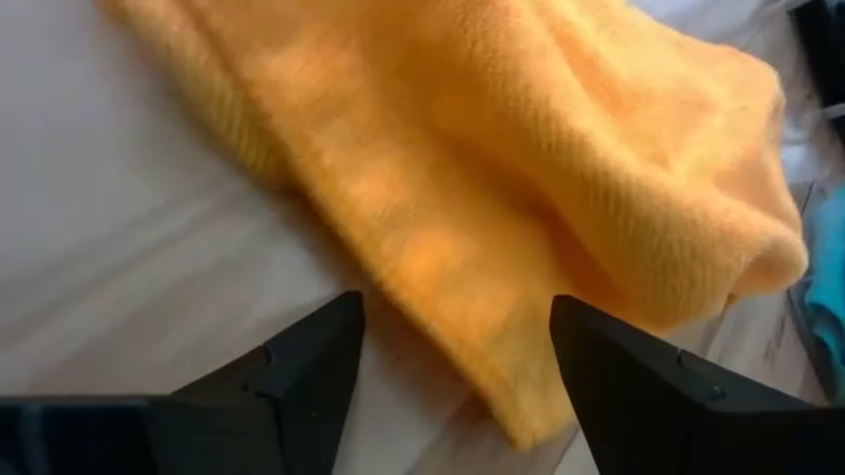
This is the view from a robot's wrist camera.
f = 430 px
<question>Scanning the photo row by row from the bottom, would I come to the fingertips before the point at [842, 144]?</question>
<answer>yep</answer>
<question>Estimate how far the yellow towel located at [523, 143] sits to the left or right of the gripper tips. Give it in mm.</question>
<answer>right 16</answer>
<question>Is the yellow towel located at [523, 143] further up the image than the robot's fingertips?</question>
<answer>yep</answer>
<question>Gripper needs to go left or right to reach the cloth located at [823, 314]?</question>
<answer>right</answer>
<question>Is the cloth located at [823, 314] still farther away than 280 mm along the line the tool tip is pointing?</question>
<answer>nope</answer>
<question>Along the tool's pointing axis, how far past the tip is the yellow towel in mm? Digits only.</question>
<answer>18</answer>
